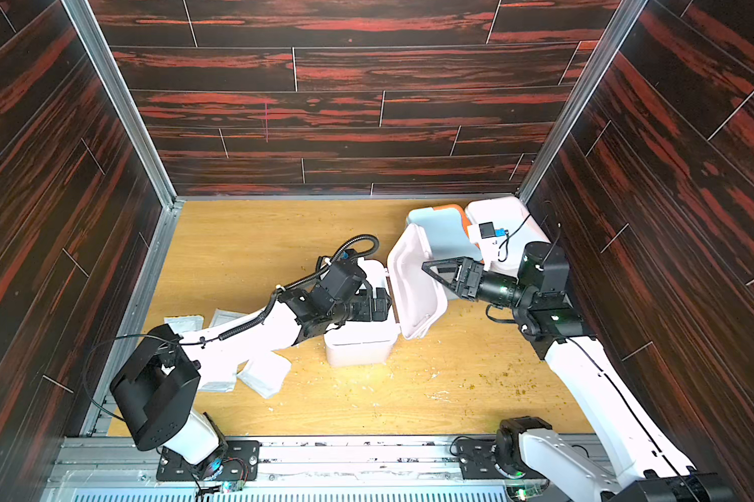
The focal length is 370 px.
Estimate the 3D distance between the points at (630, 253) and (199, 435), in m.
0.94
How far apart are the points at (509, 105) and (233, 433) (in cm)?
106.0
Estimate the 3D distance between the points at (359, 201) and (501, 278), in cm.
64.6
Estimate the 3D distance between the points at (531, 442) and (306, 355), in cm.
48.7
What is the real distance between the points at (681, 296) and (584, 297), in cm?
27.0
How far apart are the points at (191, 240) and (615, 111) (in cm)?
116.1
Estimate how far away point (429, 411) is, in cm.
82.0
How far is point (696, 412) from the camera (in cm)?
68.0
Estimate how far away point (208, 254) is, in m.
1.09
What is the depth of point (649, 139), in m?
0.76
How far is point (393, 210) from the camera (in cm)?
120.0
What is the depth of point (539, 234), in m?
0.94
